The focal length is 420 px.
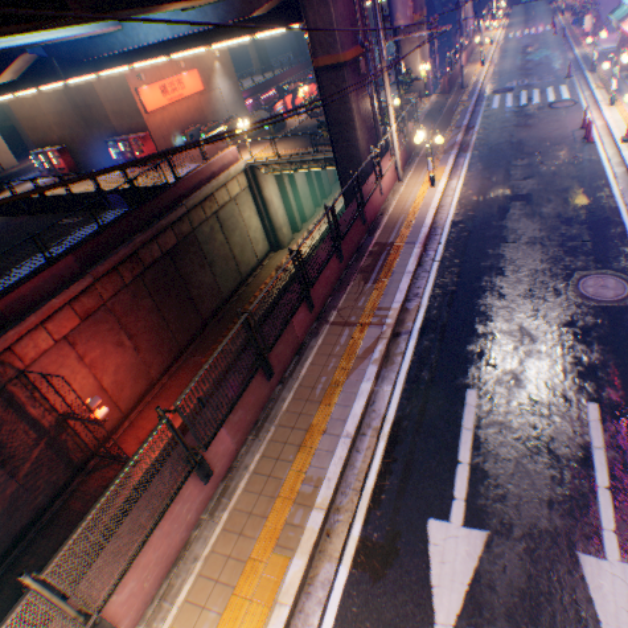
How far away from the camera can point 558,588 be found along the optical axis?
18.6ft

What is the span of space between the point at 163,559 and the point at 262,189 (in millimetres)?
22285

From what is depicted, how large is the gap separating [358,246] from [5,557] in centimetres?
1555

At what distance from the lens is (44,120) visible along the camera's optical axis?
1274 inches

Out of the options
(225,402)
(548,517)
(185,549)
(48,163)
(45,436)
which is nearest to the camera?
(548,517)

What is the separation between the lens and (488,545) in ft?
20.7

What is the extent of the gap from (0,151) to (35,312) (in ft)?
129

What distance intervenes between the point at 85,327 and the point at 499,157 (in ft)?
60.1

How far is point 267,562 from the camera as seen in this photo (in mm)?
6850

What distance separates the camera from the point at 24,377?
15.5m

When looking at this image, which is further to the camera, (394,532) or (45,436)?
(45,436)

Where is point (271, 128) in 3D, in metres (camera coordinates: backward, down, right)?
(-28.35, -12.78, -2.80)

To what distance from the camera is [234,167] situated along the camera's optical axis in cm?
2440

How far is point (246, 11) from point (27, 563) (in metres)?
20.8

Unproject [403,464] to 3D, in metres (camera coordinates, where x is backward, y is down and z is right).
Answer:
(-7.66, 2.64, 1.64)

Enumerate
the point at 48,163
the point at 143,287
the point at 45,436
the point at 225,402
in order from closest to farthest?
1. the point at 225,402
2. the point at 45,436
3. the point at 143,287
4. the point at 48,163

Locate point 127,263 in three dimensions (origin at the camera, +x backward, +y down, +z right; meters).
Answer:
(-18.63, -2.25, -7.86)

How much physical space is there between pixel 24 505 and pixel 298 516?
13279 millimetres

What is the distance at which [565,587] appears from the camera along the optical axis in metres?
5.66

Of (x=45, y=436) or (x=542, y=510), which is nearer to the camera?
(x=542, y=510)

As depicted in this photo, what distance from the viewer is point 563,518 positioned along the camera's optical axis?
6261 millimetres

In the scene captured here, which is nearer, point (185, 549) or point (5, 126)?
point (185, 549)

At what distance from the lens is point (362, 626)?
604 centimetres
